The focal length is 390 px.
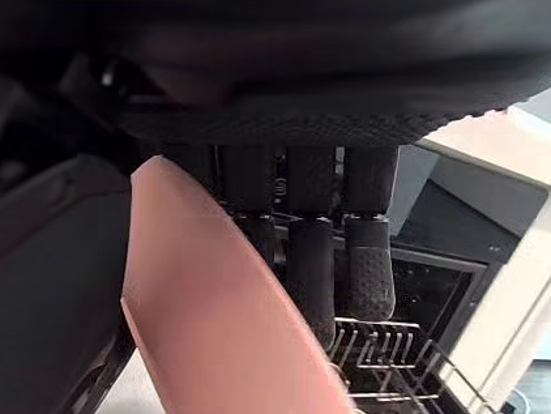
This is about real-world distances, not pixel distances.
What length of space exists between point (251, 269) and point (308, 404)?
27 mm

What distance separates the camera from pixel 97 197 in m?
0.066

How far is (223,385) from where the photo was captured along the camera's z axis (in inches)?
2.91

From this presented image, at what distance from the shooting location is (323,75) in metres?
0.060

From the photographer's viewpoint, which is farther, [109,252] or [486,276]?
[486,276]

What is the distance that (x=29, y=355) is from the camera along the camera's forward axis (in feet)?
0.203

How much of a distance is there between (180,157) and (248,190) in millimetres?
25

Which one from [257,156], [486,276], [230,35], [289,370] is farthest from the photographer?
[486,276]

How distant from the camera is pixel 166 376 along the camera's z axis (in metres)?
0.077

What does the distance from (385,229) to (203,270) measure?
0.079m

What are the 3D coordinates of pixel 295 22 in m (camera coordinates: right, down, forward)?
(0.003, -0.024, 0.051)

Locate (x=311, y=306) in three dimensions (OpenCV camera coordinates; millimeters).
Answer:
(11, 32, 126)

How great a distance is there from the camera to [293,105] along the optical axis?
0.067 meters

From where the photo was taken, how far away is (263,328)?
3.04 inches

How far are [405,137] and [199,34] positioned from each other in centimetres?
4.5

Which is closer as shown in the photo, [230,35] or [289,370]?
[230,35]

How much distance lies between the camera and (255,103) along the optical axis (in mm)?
67
